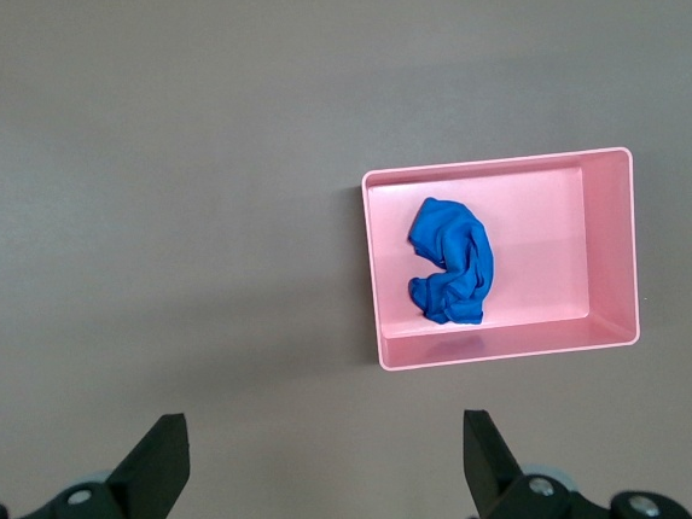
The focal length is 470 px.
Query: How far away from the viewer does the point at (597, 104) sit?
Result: That's 0.619 metres.
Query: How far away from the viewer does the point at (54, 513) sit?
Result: That's 0.102 metres.
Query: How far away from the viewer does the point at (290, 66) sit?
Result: That's 0.618 metres.
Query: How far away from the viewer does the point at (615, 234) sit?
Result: That's 0.582 metres.
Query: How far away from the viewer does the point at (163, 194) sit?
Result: That's 0.641 metres.
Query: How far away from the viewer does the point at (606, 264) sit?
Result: That's 0.605 metres.
